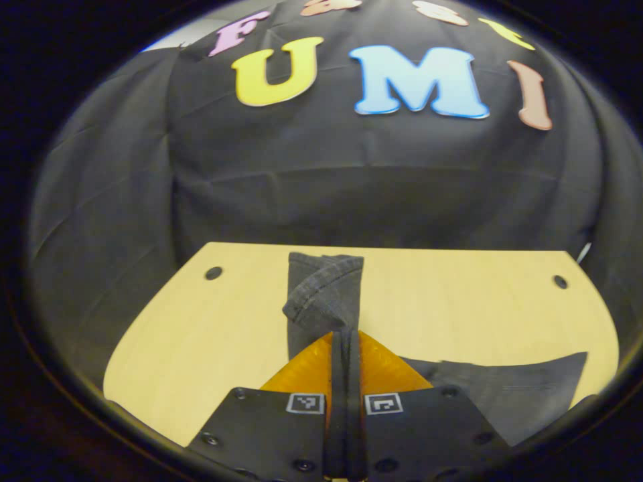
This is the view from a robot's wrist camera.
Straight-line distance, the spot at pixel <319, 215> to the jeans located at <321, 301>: 47.8 cm.
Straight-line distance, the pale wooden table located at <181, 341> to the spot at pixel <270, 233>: 45.7 cm.
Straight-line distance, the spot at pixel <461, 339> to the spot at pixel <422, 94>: 55.0 cm.
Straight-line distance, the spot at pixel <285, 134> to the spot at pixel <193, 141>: 36.7 cm.
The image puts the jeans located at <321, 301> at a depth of 12.5 cm.
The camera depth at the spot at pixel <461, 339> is 25.4 cm.
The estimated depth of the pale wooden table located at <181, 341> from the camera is 32.0 cm.
